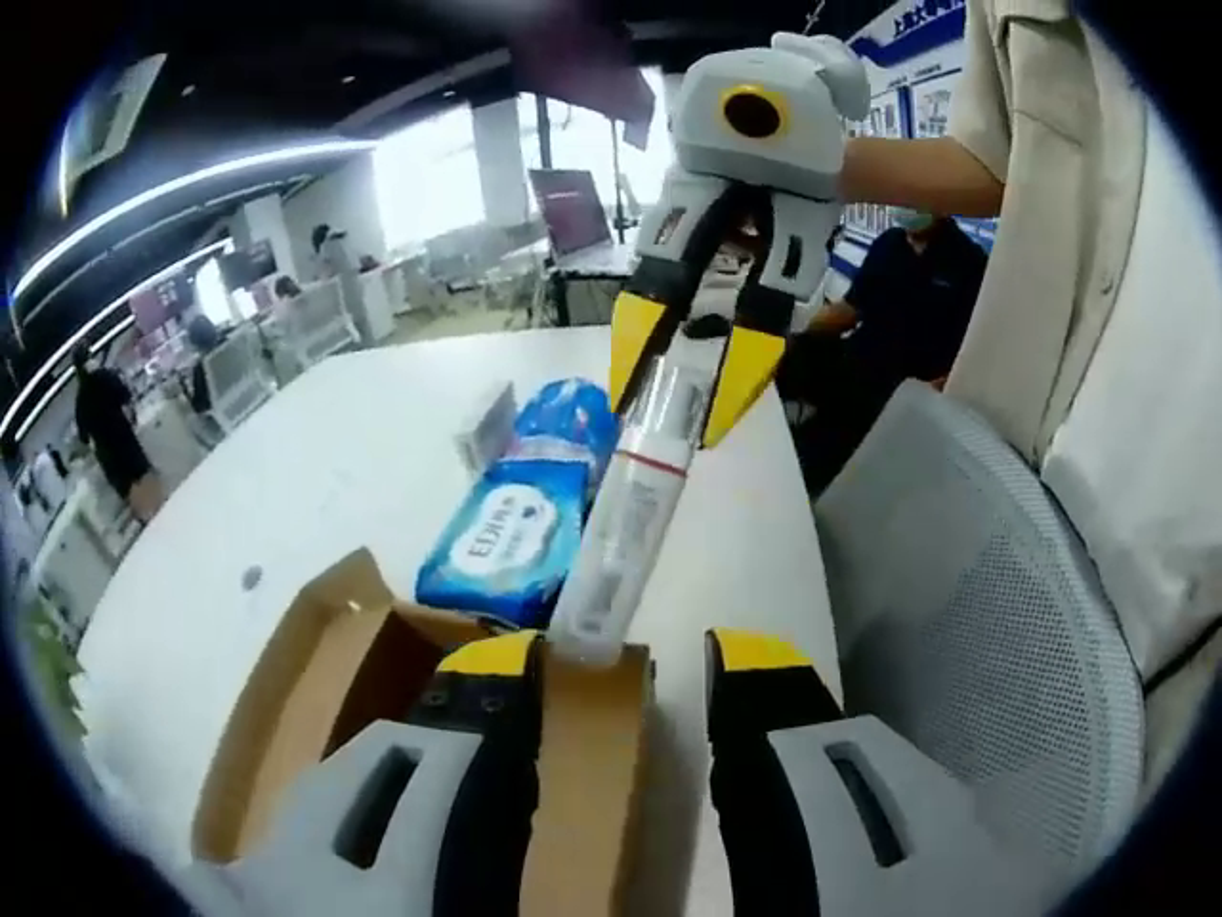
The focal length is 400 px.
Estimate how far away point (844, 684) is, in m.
0.248
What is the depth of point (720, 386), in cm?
14.1
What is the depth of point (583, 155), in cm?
334.3
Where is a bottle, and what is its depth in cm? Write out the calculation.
Position in the image: (646, 472)
Edges: (597, 501), (665, 527)
Apparent span = sqrt((665 - 597)^2 + (527 - 501)^2) = 73 px
Real span: about 2.6 cm
Depth = focal length * real span / apparent span = 400 * 2.6 / 73 = 14.2 cm
